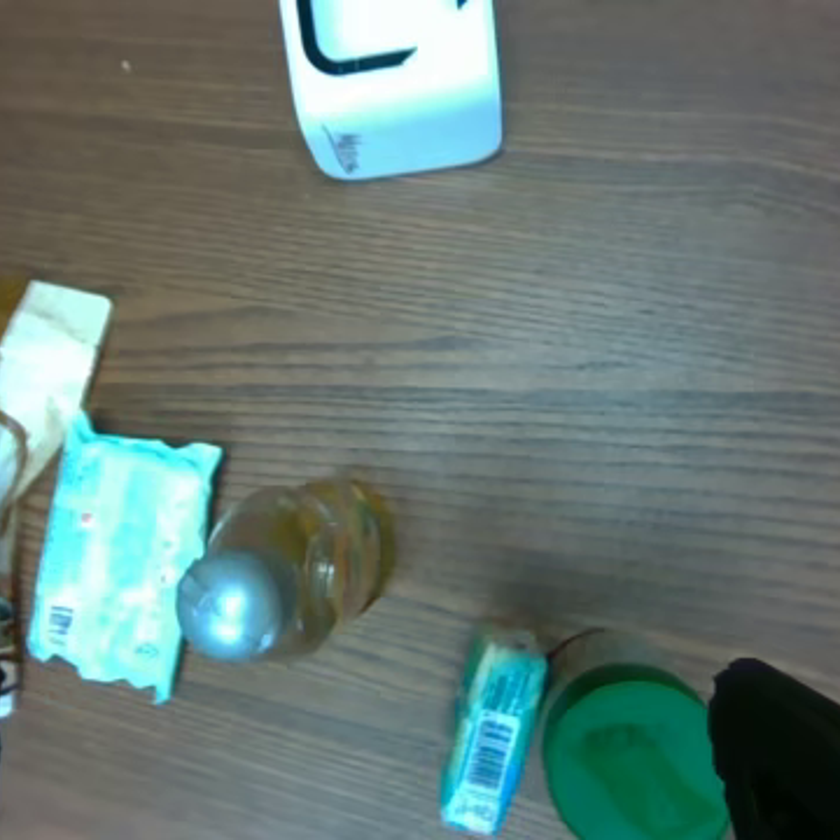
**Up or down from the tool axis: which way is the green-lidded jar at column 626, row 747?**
down

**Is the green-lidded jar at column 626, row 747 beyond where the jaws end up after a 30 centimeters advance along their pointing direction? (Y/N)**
N

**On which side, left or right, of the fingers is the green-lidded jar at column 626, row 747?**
right

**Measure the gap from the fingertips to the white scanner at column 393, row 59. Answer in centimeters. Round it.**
~29 centimeters

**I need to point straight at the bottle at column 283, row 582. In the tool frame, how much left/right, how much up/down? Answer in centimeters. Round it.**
left: 3 centimeters; down: 6 centimeters

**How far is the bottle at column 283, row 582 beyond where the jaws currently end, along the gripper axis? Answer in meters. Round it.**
~0.11 meters

